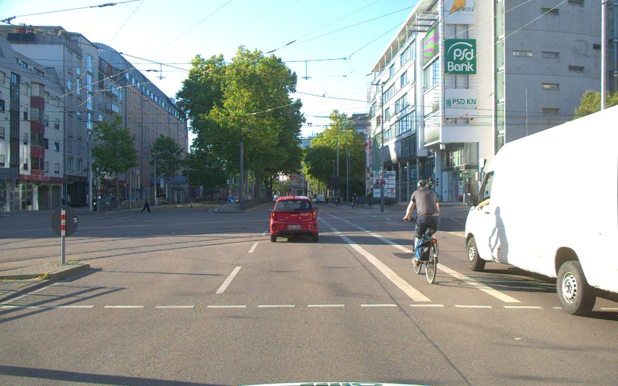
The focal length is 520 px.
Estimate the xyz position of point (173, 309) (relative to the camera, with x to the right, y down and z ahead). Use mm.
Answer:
(-1850, 1497, 6842)

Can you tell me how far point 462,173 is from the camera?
5842 cm

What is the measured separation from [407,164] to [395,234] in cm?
6038

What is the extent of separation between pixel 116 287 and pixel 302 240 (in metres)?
8.82

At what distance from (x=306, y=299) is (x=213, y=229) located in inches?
632

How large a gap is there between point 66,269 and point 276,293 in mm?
4272

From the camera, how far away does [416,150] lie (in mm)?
72154

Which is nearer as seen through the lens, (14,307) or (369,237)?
(14,307)

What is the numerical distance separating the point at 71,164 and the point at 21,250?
63645 millimetres

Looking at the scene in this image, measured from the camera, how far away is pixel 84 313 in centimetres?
656

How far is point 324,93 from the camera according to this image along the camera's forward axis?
21856mm

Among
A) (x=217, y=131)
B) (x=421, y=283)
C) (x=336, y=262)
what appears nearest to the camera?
(x=421, y=283)

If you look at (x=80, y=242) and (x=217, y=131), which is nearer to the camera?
(x=80, y=242)

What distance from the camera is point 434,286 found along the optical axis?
8.63 metres

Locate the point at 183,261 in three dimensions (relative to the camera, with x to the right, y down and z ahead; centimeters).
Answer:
(-291, 151, 1159)

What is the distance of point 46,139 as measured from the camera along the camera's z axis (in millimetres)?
65151

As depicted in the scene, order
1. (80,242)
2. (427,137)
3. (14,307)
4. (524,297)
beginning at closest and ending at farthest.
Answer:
(14,307), (524,297), (80,242), (427,137)

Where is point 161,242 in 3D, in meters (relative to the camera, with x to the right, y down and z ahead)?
(-5.05, 1.64, 17.17)

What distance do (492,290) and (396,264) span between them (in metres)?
3.04

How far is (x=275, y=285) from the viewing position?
846cm

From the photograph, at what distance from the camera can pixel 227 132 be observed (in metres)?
57.7

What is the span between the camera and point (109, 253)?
45.0ft
